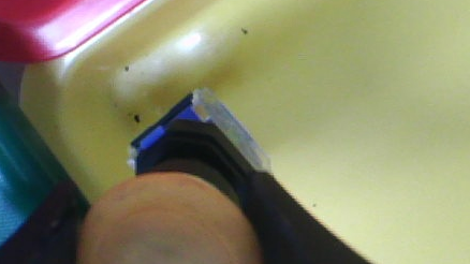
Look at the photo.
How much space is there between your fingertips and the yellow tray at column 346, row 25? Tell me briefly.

Something like 4.2 in.

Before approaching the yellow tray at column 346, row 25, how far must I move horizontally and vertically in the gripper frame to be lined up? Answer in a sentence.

It's 2.5 in right and 0.8 in up.

